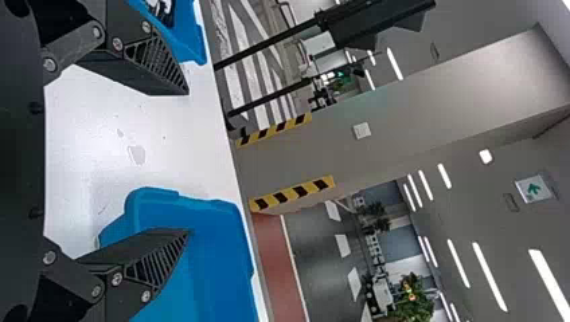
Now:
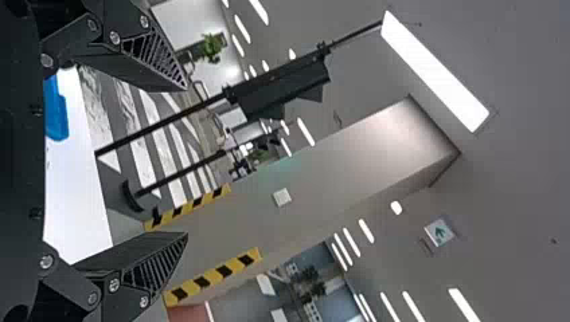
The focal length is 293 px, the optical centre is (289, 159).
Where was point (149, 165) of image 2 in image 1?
[239, 89]
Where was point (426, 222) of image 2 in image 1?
[520, 176]
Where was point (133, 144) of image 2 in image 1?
[226, 68]
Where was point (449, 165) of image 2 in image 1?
[566, 117]
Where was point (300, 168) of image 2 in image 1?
[385, 103]
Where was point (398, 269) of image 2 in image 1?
[473, 219]
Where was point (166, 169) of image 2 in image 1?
[252, 93]
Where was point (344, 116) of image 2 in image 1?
[444, 48]
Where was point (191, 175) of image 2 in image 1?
[274, 101]
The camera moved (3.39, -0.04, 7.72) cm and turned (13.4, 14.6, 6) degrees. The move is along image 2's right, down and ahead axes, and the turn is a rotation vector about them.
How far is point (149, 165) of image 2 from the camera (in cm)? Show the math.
In image 1: (239, 89)
Lens distortion: small
Corrected for the turn = (239, 89) rotated by (-13.4, -14.6, -6) degrees = (155, 166)
Disparity in x = 155 - 149 = 6 px, too small to triangulate
Estimated depth ≈ 329.8 cm
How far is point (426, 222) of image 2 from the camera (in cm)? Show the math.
In image 1: (520, 176)
Lens distortion: small
Corrected for the turn = (520, 176) rotated by (-13.4, -14.6, -6) degrees = (426, 221)
Disparity in y = 221 - 222 = -1 px, too small to triangulate
Estimated depth ≈ 362.4 cm
